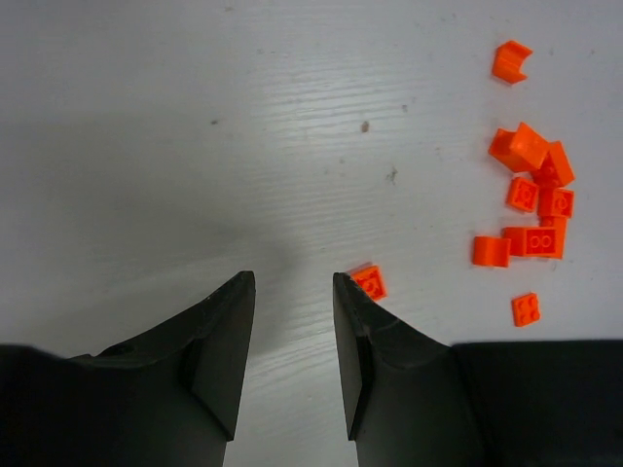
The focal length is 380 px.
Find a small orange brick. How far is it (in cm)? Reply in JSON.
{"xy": [527, 313], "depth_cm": 21.7}
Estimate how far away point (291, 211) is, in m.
0.173
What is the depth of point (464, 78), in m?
0.199
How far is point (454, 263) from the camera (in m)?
0.202
